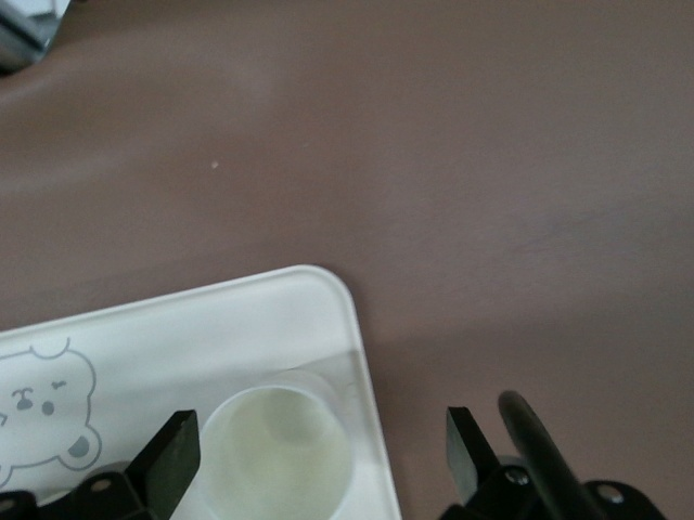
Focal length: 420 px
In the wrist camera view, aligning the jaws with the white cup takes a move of 1.4 inches left and 2.9 inches down.
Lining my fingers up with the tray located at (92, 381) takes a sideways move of 6.5 inches left.
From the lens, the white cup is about 10.8 inches away.
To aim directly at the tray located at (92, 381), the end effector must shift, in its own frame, down.
